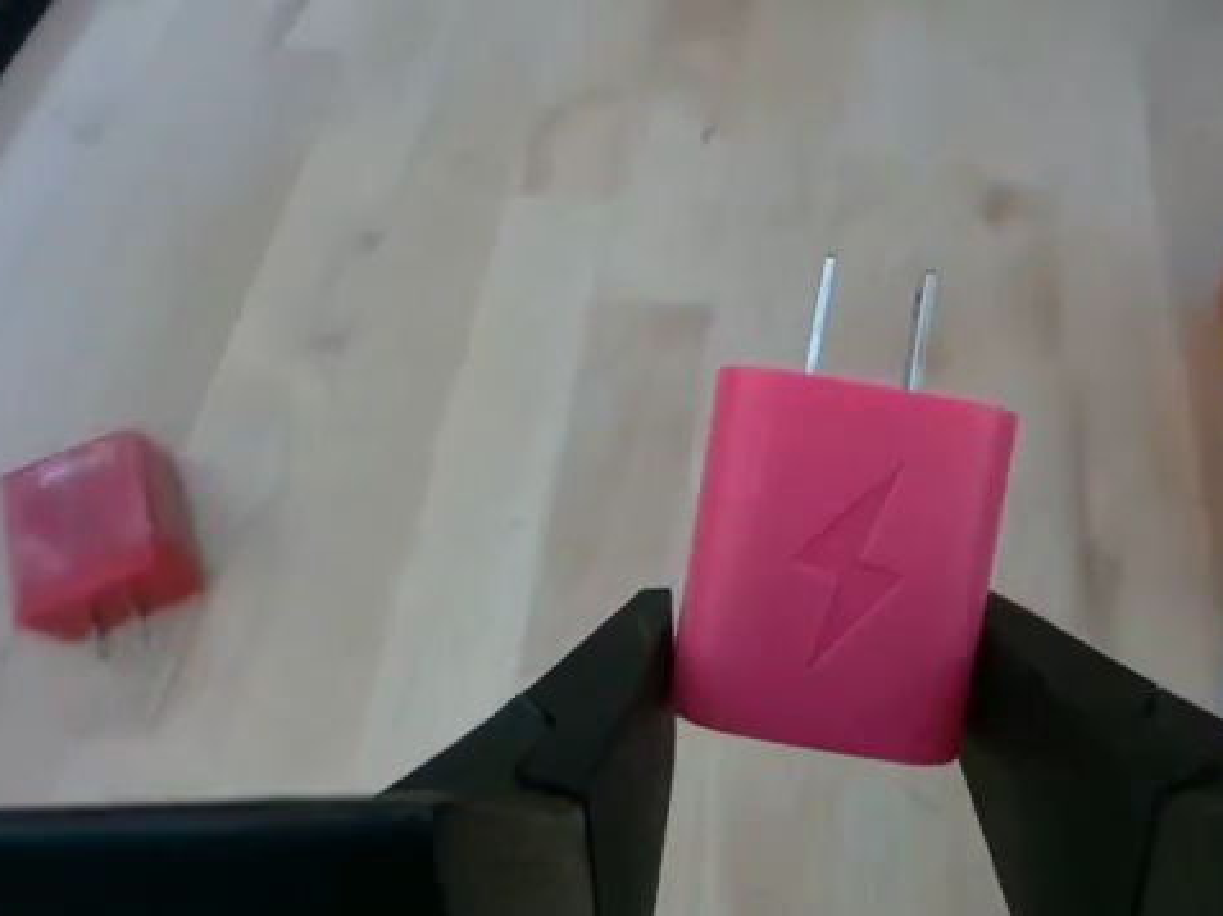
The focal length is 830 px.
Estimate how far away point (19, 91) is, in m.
0.381
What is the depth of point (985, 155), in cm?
36.8
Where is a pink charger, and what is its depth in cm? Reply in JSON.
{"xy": [855, 470], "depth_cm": 8.8}
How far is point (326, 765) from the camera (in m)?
0.259
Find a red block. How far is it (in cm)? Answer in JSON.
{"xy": [96, 517], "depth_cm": 26.5}
